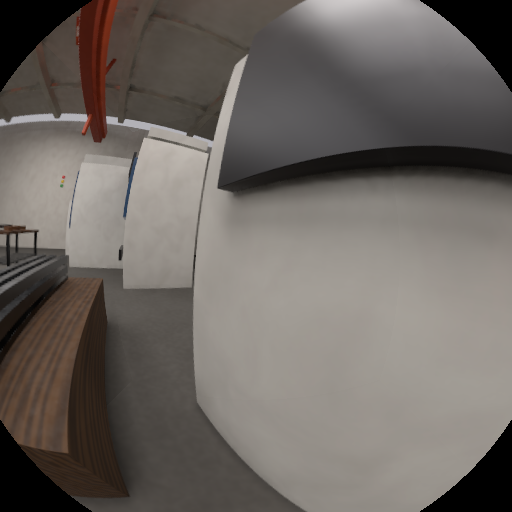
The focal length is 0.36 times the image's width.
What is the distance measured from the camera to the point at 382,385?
0.584ft

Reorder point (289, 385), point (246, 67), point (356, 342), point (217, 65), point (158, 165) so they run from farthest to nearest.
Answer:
point (217, 65) → point (158, 165) → point (246, 67) → point (289, 385) → point (356, 342)

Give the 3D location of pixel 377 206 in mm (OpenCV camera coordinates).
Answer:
(172, -70, 213)

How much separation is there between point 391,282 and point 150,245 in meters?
2.94

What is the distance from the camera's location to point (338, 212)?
26.3cm

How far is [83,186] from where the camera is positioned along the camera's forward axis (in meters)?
2.53

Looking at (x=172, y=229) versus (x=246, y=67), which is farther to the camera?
(x=172, y=229)

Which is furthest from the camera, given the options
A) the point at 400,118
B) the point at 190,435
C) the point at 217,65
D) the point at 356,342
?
the point at 217,65

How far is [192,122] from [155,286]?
20.610 ft

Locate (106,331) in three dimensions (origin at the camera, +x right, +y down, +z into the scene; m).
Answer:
(-1.336, 0.675, 1.151)

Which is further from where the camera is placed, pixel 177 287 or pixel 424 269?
pixel 177 287

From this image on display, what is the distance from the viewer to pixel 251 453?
1.287ft

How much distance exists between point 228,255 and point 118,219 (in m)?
4.15

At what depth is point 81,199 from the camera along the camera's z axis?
2.56 m

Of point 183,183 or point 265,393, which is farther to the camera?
point 183,183

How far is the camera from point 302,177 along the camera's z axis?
31.8 centimetres

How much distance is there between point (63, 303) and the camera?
632mm

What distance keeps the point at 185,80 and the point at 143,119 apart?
2.89 m

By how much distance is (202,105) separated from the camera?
439.2 cm

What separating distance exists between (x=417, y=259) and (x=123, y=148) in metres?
8.69

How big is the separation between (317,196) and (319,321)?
21.3cm

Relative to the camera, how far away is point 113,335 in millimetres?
1143

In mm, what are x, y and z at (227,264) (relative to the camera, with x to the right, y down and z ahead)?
(-80, 24, 508)
